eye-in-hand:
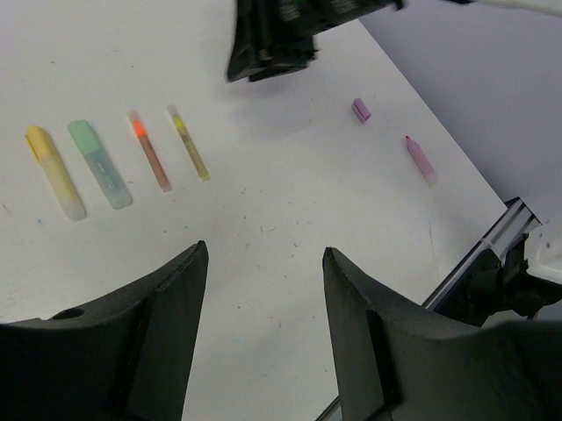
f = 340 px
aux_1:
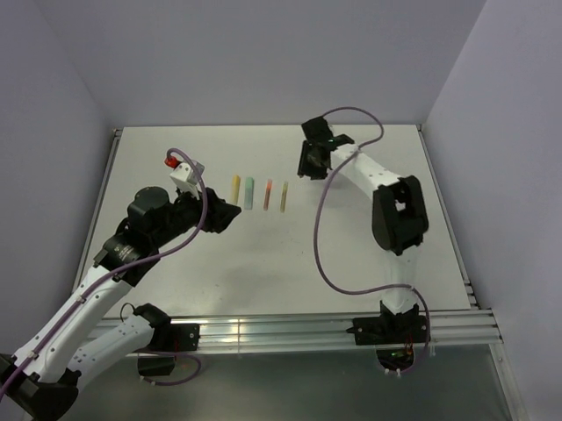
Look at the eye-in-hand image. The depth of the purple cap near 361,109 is 61 centimetres.
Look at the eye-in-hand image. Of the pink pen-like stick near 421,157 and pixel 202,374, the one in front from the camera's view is pixel 202,374.
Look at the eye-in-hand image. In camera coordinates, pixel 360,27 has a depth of 74 centimetres.
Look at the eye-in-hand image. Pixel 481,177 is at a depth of 70 centimetres.
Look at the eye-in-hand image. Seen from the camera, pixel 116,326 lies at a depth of 7 centimetres.
